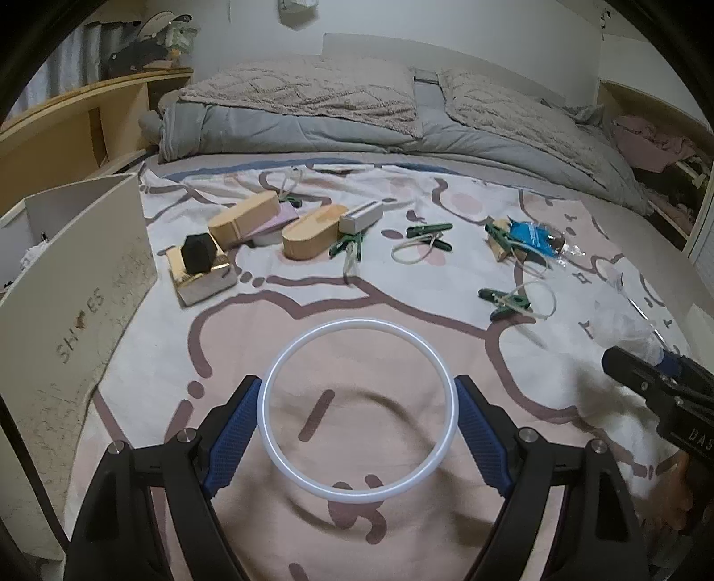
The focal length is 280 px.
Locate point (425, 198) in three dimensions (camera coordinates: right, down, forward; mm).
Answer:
(102, -156, 369)

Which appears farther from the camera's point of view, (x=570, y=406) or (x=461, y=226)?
(x=461, y=226)

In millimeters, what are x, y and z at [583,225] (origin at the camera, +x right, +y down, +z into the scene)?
(462, -163, 391)

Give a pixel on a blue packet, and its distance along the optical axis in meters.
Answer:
[531, 237], 0.285 meters

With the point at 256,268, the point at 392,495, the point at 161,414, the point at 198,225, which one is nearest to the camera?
the point at 392,495

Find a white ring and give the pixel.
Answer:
(286,465)

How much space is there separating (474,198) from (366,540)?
428 millimetres

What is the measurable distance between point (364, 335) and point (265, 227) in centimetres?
16.8

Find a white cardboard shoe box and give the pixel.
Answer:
(76, 286)

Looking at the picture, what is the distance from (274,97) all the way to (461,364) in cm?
76.3

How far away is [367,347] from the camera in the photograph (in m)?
0.186

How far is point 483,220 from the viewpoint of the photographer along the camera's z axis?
1.138 feet

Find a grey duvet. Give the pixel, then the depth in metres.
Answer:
(334, 136), 0.602 metres

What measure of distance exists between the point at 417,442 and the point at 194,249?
21.8cm

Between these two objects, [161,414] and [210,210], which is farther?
[210,210]

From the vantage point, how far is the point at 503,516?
41 mm

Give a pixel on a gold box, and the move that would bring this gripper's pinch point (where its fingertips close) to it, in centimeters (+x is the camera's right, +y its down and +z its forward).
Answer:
(203, 277), offset (-12.8, -5.9, 7.6)

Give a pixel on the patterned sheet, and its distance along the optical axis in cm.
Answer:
(424, 313), 21.2 cm

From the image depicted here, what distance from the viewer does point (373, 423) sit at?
0.146 meters

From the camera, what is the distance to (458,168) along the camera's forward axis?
0.609 meters

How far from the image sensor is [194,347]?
0.176 m

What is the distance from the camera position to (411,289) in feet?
0.764

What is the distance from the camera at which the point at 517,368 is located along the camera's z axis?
176mm
